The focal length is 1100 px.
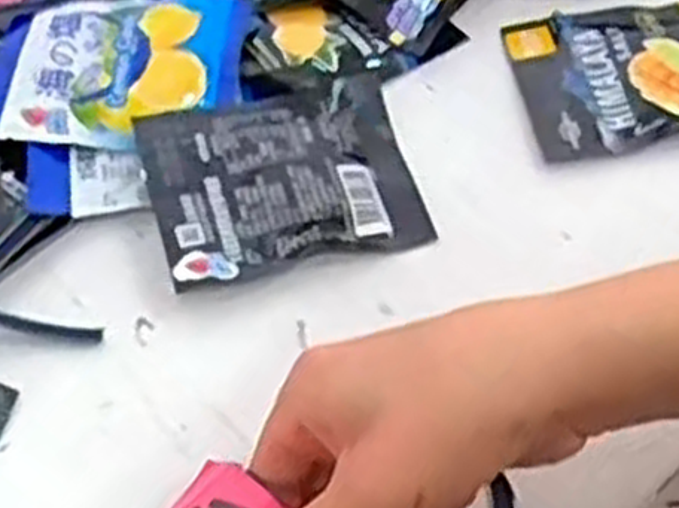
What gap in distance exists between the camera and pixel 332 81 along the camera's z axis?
1.600 feet

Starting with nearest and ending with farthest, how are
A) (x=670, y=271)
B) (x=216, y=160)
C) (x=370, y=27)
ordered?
(x=670, y=271)
(x=216, y=160)
(x=370, y=27)

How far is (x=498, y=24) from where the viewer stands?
51.9 centimetres

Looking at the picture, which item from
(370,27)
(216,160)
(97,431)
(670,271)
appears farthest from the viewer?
(370,27)

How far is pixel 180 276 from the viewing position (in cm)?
42.6

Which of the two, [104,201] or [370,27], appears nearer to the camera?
[104,201]

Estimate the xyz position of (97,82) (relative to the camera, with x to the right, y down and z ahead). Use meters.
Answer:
(-0.105, -0.074, 0.480)

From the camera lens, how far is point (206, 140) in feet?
1.522

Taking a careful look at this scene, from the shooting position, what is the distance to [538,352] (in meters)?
0.296

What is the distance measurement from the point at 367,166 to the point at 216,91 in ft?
0.247

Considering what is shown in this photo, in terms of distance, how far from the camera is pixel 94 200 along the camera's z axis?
45.9 centimetres

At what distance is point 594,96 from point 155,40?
7.73 inches

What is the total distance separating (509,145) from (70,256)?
0.190m

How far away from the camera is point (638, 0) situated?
1.728 ft

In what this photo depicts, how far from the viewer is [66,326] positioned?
0.429m

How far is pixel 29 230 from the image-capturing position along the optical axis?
451mm

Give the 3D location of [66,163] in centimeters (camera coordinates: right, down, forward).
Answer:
(-11.5, -3.8, 46.6)

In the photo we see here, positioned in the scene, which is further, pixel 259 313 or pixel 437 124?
pixel 437 124

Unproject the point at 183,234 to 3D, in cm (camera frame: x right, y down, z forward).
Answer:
(-6.1, -0.8, 43.6)

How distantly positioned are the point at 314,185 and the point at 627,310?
18.4cm

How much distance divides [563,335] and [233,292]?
17.1cm

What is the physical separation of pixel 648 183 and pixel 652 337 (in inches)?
7.23
